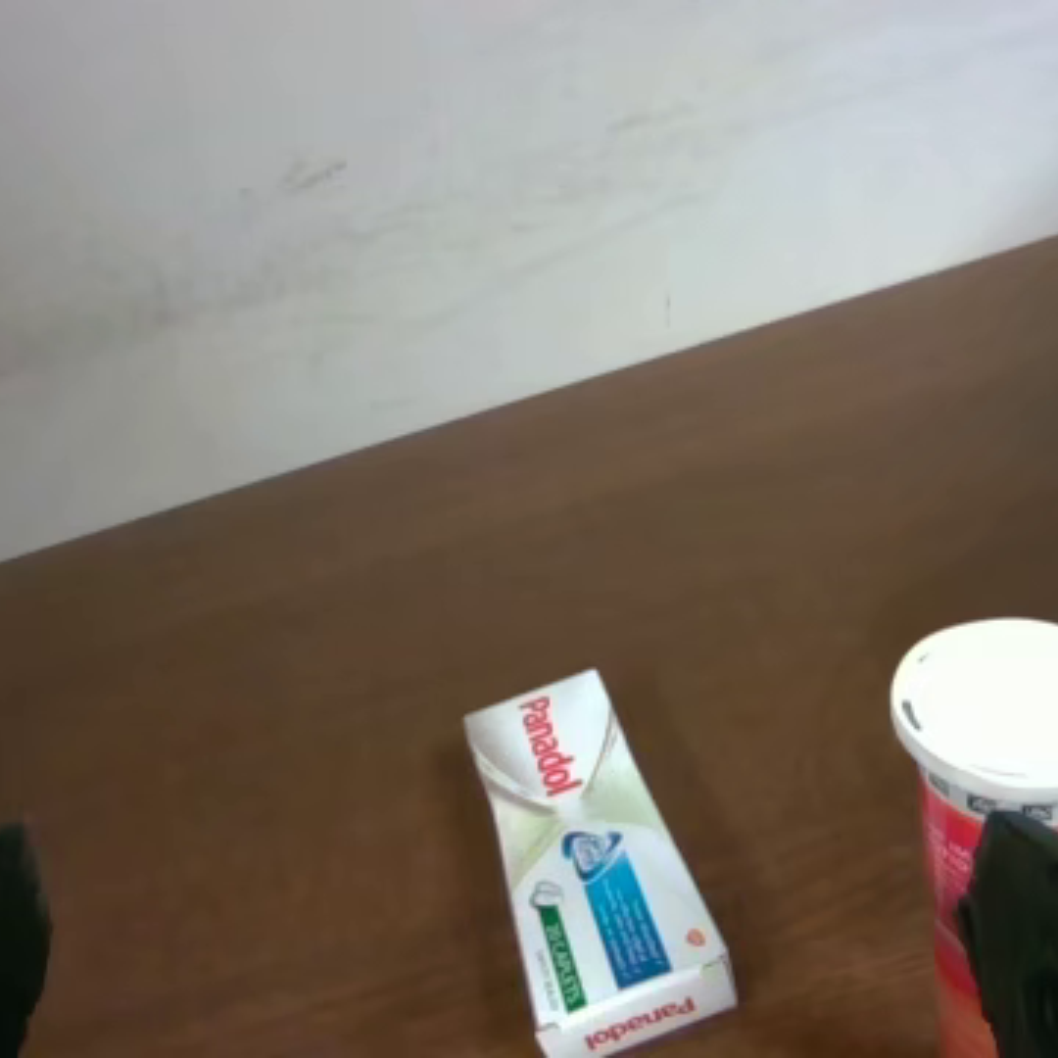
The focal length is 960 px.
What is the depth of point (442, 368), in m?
0.61
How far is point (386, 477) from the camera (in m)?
0.58
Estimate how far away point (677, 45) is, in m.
0.54
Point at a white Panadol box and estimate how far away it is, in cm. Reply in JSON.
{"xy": [618, 938], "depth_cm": 24.7}
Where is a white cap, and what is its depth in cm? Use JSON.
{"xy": [1018, 695], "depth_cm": 14.3}
